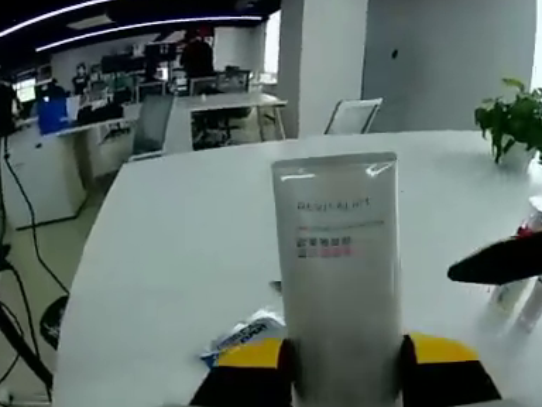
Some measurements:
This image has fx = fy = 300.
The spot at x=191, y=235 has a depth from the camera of 21.7 in.
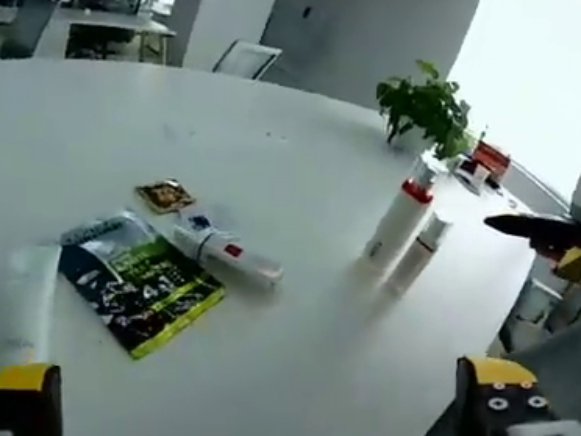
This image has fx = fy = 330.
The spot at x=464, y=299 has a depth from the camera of 18.7 in.
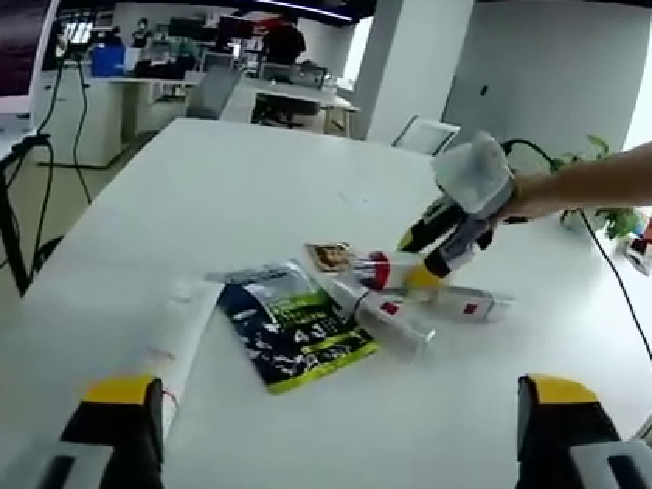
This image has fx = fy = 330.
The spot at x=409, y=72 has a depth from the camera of 103.3 in.
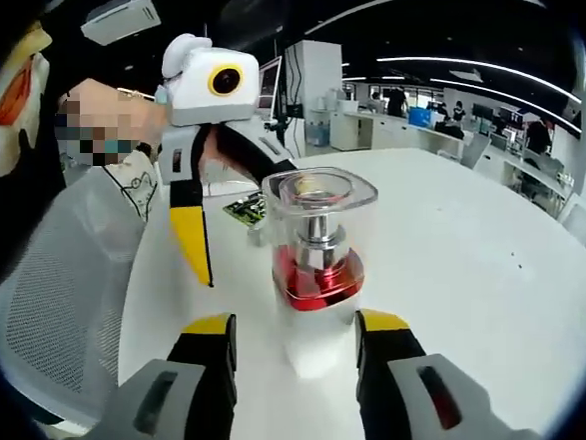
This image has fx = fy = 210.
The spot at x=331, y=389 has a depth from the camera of 5.3 in.
